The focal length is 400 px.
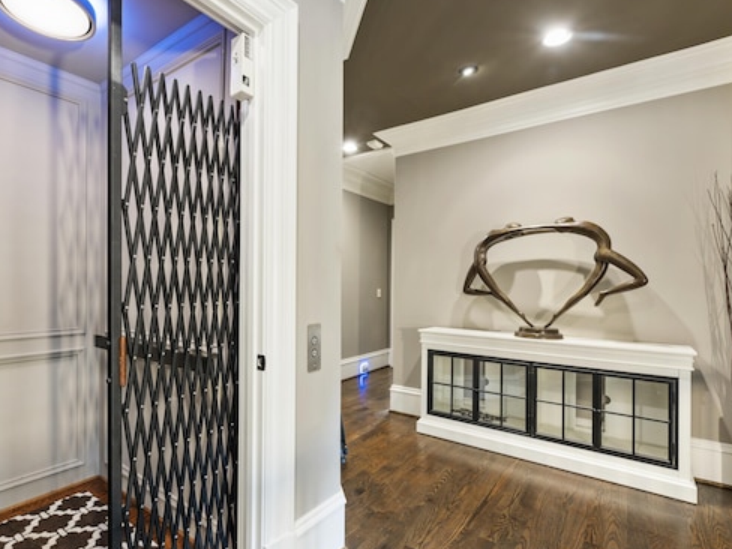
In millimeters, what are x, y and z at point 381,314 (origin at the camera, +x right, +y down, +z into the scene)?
(200, 586, 5789)

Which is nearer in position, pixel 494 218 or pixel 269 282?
pixel 269 282

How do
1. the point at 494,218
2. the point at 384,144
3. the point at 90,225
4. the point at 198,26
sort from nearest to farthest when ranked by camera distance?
1. the point at 198,26
2. the point at 90,225
3. the point at 494,218
4. the point at 384,144

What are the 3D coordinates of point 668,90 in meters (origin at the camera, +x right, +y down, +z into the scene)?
(1.94, -1.18, 2.80)

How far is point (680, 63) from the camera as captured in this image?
2675 millimetres

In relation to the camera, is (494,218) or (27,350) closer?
(27,350)

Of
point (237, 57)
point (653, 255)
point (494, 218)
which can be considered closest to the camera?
point (237, 57)

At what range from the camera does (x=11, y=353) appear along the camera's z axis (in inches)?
80.9

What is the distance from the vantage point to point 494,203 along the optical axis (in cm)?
343

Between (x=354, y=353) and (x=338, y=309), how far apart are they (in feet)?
11.4

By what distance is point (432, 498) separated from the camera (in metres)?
2.27

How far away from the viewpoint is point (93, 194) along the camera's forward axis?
2.40 m

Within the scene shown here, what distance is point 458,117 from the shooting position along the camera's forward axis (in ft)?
11.3

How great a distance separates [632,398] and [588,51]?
2152 millimetres

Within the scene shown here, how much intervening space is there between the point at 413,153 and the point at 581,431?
2.63m

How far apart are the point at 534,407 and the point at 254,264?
2387 millimetres

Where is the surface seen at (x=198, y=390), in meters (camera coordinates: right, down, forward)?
(-0.66, 0.46, 1.49)

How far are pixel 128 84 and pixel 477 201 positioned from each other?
270cm

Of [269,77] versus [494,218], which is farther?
[494,218]

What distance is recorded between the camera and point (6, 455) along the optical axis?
2.02 metres

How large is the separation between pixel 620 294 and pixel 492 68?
1.77 m

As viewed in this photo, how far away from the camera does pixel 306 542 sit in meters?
1.56

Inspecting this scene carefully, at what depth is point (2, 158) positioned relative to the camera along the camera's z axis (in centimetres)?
204
